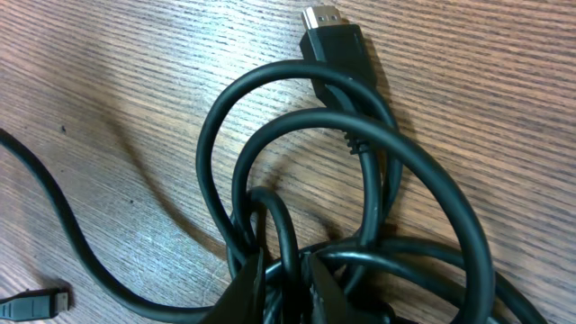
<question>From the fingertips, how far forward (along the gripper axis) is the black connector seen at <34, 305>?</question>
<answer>1.5 in</answer>
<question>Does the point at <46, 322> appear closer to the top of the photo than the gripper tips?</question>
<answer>no</answer>
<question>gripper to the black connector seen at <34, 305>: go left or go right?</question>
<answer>left</answer>
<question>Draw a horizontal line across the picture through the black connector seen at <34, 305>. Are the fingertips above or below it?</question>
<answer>above</answer>
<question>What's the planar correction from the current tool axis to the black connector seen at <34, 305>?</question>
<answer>5.3 in to the left; 2.5 in down</answer>
